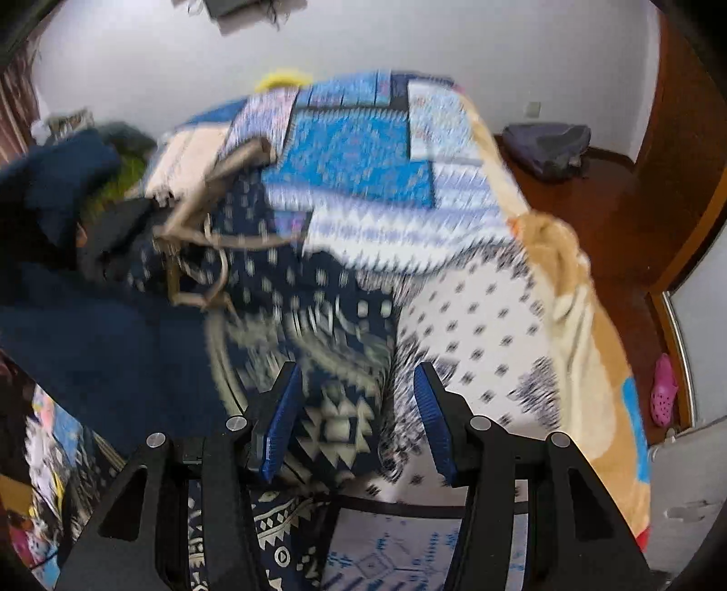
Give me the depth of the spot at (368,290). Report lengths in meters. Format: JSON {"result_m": 0.245}
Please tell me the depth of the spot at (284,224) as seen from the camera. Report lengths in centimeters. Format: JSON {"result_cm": 30.6}
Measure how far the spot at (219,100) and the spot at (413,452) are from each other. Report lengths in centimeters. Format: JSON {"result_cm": 161.3}
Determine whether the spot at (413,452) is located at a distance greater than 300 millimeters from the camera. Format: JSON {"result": false}
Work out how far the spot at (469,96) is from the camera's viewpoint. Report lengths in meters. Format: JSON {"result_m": 1.013}
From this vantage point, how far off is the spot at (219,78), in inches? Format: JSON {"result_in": 36.7}
